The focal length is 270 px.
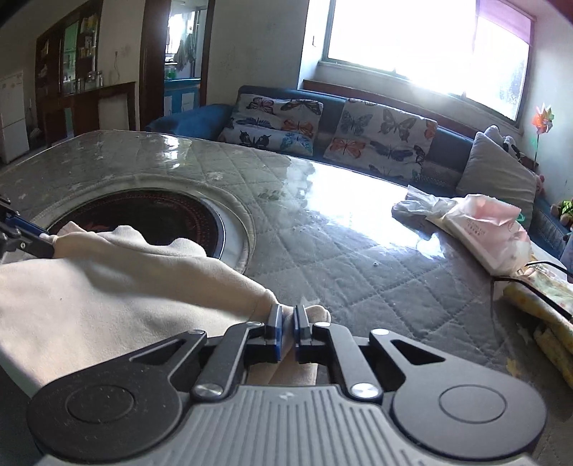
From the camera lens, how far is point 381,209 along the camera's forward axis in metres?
0.347

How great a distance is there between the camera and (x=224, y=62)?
169.7 centimetres

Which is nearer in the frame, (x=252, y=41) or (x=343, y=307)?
(x=343, y=307)

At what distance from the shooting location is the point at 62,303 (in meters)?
0.139

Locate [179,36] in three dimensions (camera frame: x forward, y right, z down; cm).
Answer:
(273.9, -156.4, -310.8)

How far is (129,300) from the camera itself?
15.5cm

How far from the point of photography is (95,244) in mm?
184

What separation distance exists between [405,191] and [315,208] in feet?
0.658

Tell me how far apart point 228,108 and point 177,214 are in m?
1.697

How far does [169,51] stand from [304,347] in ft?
13.805

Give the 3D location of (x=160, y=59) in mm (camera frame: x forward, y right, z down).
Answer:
(1988, -1289, -1930)

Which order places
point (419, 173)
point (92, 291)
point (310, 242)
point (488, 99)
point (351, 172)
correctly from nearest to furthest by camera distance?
point (92, 291) → point (310, 242) → point (351, 172) → point (419, 173) → point (488, 99)

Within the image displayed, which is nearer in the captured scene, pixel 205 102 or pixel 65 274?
pixel 65 274

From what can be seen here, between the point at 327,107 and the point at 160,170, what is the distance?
1.506 m

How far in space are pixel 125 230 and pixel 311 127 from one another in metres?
1.611

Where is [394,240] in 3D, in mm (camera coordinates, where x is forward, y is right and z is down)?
(287, 124, -8)

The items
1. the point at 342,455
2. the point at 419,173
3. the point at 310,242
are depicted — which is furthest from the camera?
the point at 419,173

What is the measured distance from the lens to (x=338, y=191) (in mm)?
375

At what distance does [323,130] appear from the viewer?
64.03 inches

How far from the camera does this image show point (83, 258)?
181mm

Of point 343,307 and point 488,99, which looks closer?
point 343,307

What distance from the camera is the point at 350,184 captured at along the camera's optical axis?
40.1 centimetres

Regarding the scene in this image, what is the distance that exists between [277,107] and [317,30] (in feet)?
3.166
